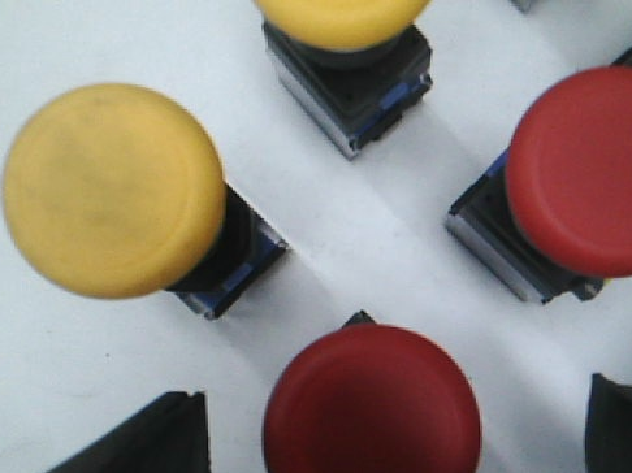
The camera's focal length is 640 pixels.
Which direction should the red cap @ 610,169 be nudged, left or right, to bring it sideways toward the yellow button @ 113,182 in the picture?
left
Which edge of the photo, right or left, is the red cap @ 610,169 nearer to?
right
